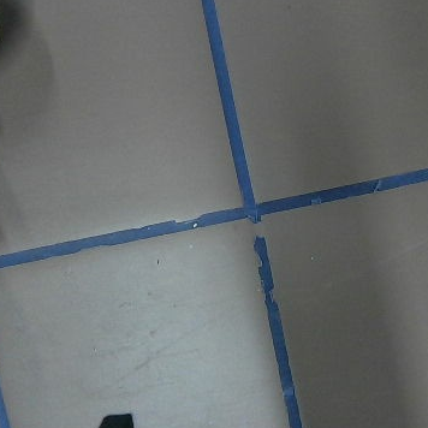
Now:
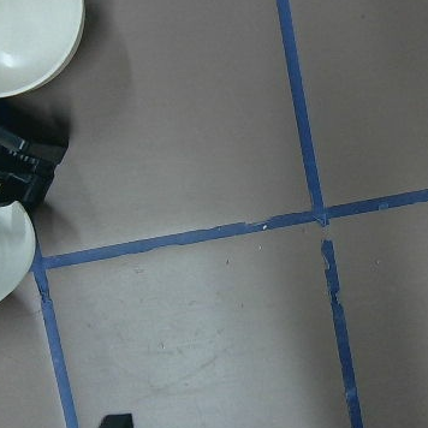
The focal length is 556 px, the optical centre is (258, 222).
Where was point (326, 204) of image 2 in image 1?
[257, 201]
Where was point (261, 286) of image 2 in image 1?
[194, 286]
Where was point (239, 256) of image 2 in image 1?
[170, 256]
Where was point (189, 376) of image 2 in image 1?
[123, 379]
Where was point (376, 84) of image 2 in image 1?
[305, 77]
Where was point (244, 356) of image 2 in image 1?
[179, 357]
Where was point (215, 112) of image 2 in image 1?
[141, 109]
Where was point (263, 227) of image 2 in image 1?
[194, 225]
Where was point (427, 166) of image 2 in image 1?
[359, 159]
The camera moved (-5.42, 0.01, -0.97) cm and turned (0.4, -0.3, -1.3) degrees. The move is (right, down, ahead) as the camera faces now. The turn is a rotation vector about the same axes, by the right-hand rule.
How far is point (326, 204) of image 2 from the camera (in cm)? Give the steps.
Match in image 1: (257, 201)
Lens distortion: small
With the camera's turn undone = (257, 201) rotated by (-0.4, 0.3, 1.3) degrees = (260, 205)
Shift in x = 260 - 326 = -66 px
Pixels from centre = 260 - 258 = 2 px
Depth = (focal length × move right - pixels from centre × move ahead) / shift = (556 × (-5.42) - 2 × (-0.97)) / (-66) = (-3013.52 - (-1.94)) / (-66) = -3011.58 / (-66) = 45.6 cm
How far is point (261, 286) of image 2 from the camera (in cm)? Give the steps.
Match in image 1: (194, 286)
Lens distortion: small
With the camera's turn undone = (194, 286) rotated by (-0.4, 0.3, 1.3) degrees = (195, 288)
Shift in x = 195 - 261 = -66 px
Pixels from centre = 195 - 258 = -63 px
Depth = (focal length × move right - pixels from centre × move ahead) / shift = (556 × (-5.42) - (-63) × (-0.97)) / (-66) = (-3013.52 - 61.11) / (-66) = -3074.63 / (-66) = 46.6 cm
